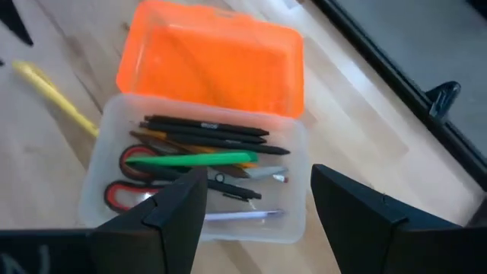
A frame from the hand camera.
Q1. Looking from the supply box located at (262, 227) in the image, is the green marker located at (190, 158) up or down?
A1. up

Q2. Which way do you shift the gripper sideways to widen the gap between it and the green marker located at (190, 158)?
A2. right

